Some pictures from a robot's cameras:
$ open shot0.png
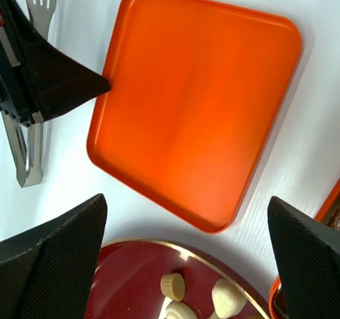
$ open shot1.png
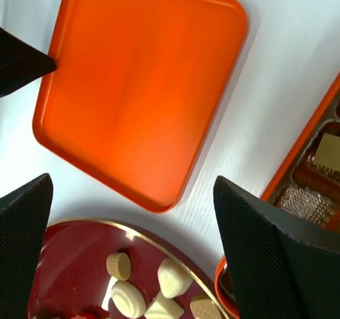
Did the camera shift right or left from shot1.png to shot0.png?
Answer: left
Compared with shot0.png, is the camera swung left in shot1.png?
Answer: no
